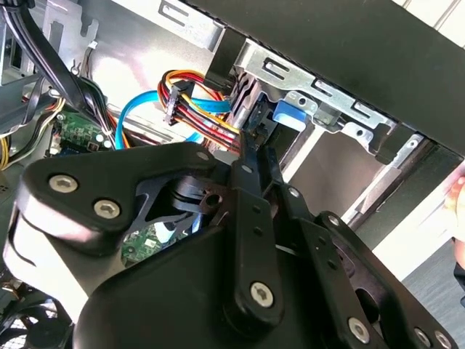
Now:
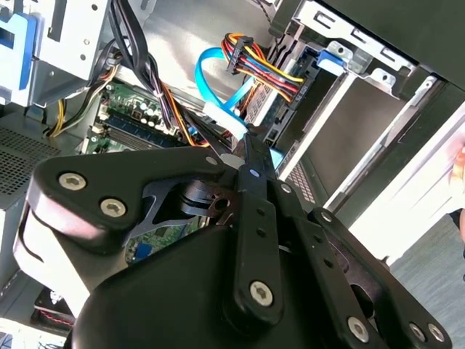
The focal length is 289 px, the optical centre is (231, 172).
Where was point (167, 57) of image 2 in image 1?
[126, 83]
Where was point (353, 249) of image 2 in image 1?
on the gripper
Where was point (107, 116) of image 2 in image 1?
[58, 150]
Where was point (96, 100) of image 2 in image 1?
[48, 131]
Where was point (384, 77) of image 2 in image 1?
[359, 132]
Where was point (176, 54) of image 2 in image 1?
[136, 79]
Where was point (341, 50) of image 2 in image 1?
[302, 101]
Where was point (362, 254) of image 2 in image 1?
on the gripper
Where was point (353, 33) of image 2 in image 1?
[314, 84]
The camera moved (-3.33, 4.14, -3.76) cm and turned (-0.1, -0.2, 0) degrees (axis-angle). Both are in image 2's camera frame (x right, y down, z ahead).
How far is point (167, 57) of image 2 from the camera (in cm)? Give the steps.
Match in image 1: (126, 83)
Lens distortion: small
Without the rotation = (126, 83) rotated by (0.1, 0.2, 0) degrees = (127, 83)
Parallax in x = 127 − 167 = -40 px
Pixels from centre = 127 − 231 = -104 px
Depth = (focal length × move right − pixels from centre × move ahead) ÷ parallax = (289 × (-3.33) − (-104) × (-3.76)) ÷ (-40) = (-962.37 − 391.04) ÷ (-40) = -1353.41 ÷ (-40) = 33.8 cm
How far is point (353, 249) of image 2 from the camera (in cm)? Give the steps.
Match in image 1: it moves with the camera, so can't triangulate
Depth ≈ 10.4 cm
